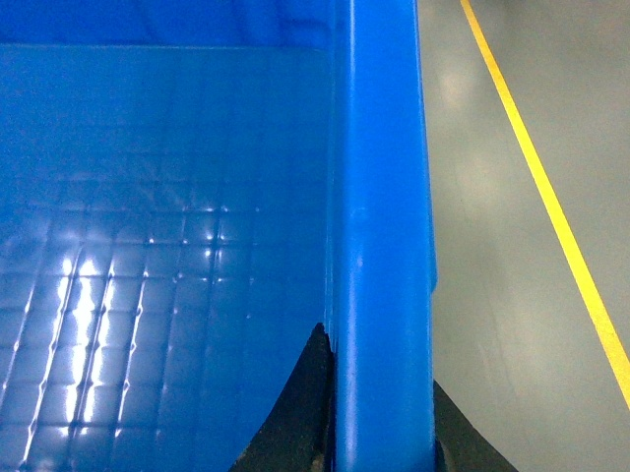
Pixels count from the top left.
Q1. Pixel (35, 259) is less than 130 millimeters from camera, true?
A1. no

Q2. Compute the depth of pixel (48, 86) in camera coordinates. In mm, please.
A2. ~275 millimeters

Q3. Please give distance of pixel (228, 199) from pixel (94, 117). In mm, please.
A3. ~117 millimeters

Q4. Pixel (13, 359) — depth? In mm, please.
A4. ~219 millimeters

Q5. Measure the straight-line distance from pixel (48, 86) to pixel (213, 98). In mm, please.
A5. ~119 millimeters

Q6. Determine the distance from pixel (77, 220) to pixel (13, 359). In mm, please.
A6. ~86 millimeters

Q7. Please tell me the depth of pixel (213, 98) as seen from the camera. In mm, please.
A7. ~268 millimeters

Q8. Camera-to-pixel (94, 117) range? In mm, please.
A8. ~269 millimeters

